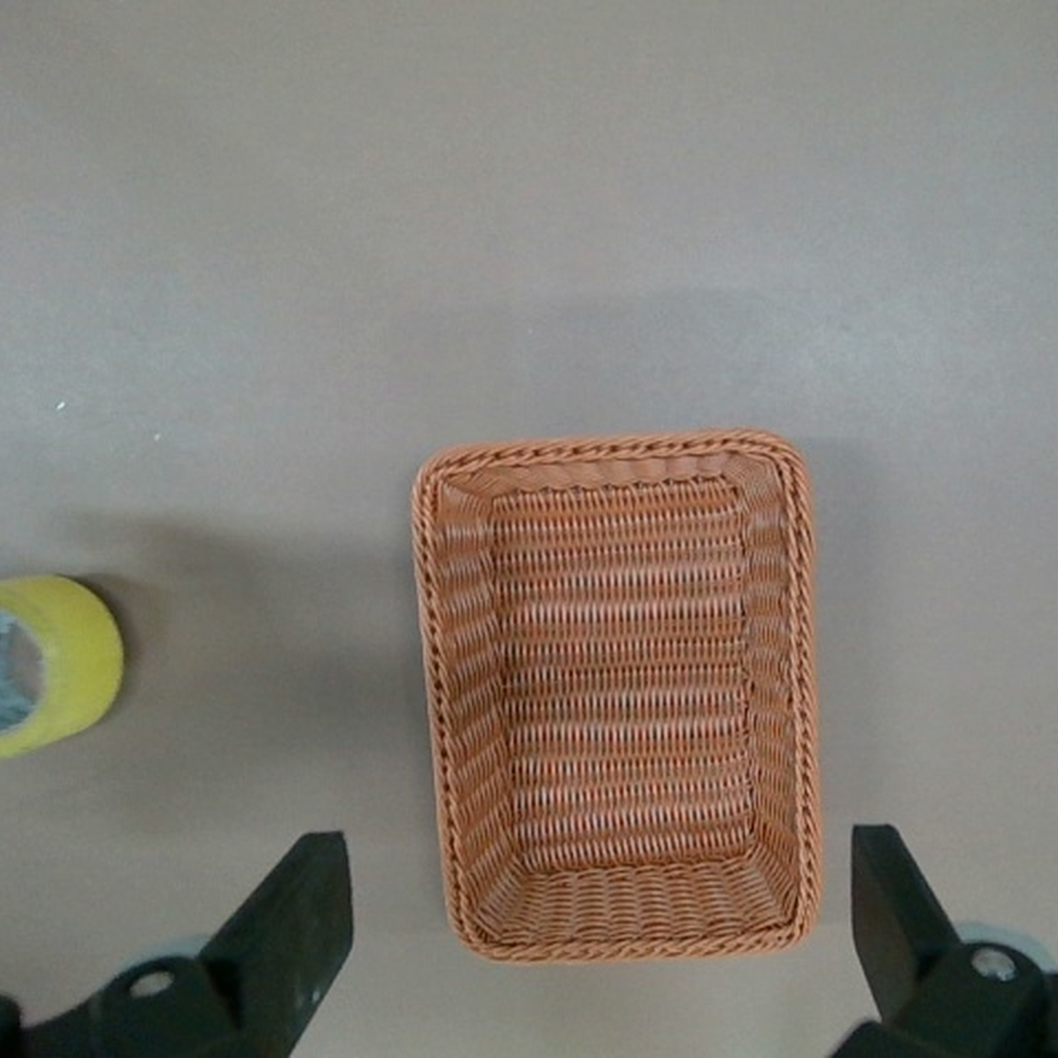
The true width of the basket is 24.1 centimeters.
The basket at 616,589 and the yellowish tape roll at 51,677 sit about 36.3 centimeters from each other.
